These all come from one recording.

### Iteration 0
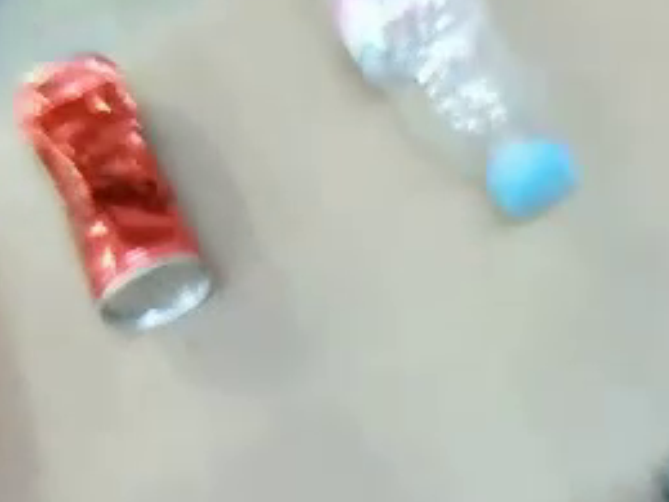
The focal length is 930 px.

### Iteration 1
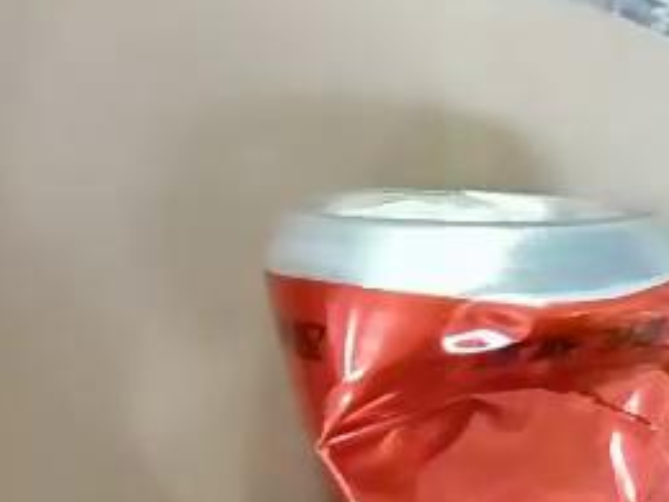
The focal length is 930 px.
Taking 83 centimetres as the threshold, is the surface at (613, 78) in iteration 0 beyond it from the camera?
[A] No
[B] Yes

A

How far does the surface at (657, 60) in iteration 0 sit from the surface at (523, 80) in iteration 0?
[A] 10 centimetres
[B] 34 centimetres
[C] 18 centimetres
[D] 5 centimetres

D

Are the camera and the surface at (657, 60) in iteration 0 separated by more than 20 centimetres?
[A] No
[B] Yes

B

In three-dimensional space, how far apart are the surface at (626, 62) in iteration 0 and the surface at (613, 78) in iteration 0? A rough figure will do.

1 centimetre.

